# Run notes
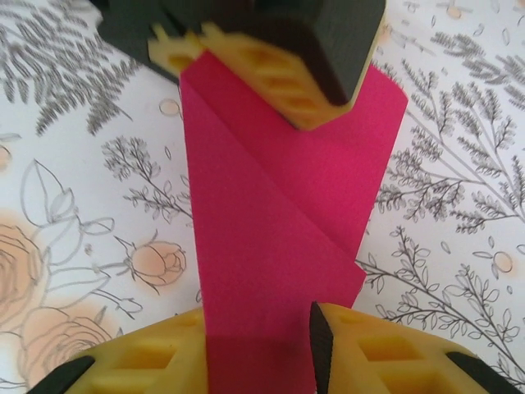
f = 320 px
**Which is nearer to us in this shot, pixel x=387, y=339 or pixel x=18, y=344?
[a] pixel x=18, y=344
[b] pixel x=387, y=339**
[b] pixel x=387, y=339

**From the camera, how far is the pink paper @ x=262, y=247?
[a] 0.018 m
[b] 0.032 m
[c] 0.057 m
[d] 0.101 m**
[d] 0.101 m

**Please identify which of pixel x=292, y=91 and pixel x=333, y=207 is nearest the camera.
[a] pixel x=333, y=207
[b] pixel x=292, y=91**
[b] pixel x=292, y=91

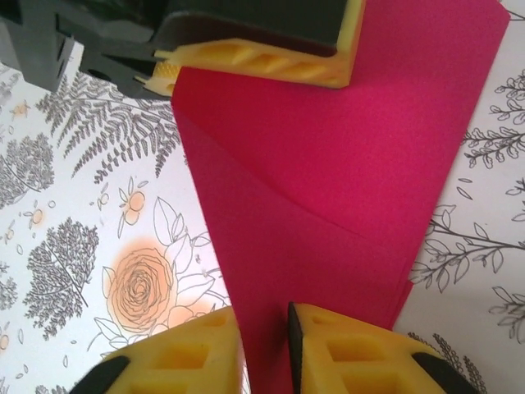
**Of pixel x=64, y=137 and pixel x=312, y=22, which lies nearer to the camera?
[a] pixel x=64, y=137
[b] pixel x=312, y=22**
[b] pixel x=312, y=22

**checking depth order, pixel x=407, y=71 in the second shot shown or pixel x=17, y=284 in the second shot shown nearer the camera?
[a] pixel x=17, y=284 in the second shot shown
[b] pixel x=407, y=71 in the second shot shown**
[b] pixel x=407, y=71 in the second shot shown

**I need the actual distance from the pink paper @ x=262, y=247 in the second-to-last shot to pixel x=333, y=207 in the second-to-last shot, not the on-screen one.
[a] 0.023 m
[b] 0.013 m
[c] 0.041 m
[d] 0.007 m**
[c] 0.041 m

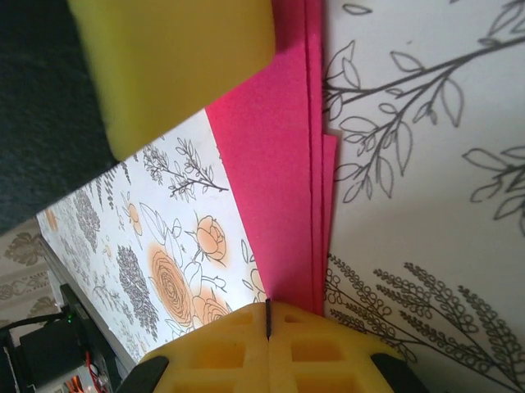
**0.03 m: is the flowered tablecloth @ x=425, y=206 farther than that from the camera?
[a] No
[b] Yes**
[b] Yes

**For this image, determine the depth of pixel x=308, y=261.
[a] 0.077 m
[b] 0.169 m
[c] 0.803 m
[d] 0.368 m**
[a] 0.077 m

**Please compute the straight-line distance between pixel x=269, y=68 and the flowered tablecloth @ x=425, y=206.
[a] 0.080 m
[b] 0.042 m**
[b] 0.042 m

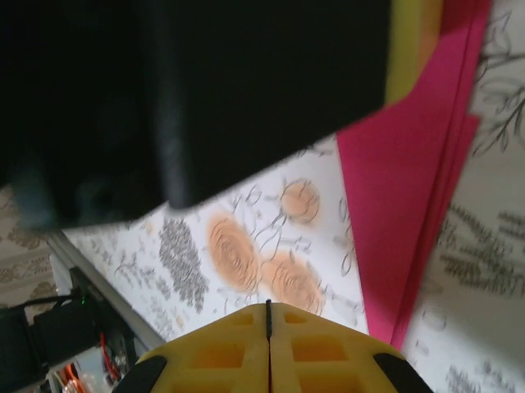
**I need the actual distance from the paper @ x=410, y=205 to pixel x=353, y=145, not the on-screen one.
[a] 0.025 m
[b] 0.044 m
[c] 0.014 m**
[a] 0.025 m

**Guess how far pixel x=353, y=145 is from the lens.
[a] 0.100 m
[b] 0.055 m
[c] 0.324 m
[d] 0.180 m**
[a] 0.100 m

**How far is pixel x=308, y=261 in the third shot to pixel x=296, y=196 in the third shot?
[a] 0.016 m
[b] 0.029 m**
[a] 0.016 m

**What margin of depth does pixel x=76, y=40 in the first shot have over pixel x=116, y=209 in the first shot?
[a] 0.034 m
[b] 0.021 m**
[b] 0.021 m

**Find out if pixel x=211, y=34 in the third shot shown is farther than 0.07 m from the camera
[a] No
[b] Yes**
[a] No

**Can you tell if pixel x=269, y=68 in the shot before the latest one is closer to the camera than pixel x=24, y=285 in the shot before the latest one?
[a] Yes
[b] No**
[a] Yes

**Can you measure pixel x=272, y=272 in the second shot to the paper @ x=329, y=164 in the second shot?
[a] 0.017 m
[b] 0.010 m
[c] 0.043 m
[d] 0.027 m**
[c] 0.043 m

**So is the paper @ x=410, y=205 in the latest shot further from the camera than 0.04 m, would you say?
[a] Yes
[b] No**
[a] Yes

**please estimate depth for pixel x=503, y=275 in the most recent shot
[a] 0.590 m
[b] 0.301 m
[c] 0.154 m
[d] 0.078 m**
[d] 0.078 m

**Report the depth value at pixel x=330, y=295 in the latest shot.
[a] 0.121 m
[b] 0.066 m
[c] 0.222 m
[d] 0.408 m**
[a] 0.121 m

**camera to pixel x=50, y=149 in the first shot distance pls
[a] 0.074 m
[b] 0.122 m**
[b] 0.122 m

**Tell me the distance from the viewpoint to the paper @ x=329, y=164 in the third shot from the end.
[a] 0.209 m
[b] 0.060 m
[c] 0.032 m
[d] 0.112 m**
[d] 0.112 m

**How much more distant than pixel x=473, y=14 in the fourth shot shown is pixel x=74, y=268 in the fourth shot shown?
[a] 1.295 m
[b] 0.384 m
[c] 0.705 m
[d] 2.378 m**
[b] 0.384 m

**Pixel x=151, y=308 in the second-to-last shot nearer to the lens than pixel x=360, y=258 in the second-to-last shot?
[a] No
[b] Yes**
[a] No

